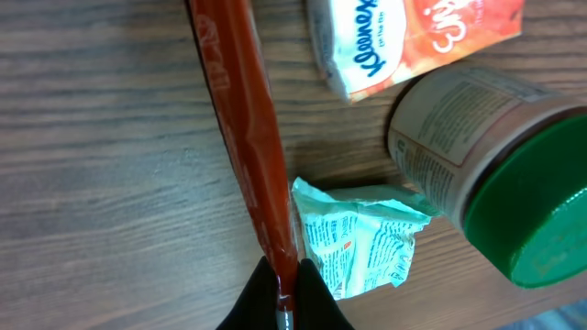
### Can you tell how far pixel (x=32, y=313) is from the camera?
Along the camera's viewing axis, pixel (x=32, y=313) is 16.6cm out.

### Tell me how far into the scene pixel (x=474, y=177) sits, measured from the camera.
Measured from the camera, pixel (x=474, y=177) is 10.7cm away.

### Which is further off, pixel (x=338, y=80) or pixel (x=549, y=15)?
Between pixel (x=338, y=80) and pixel (x=549, y=15), the more distant from the lens is pixel (x=549, y=15).

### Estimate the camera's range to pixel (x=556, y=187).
From where the picture was taken, pixel (x=556, y=187) is about 8.8cm away.

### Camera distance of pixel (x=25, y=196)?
In this image, the depth of pixel (x=25, y=196) is roughly 12.7cm.

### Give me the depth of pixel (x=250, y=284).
The camera's distance to pixel (x=250, y=284) comes out to 7.3cm.

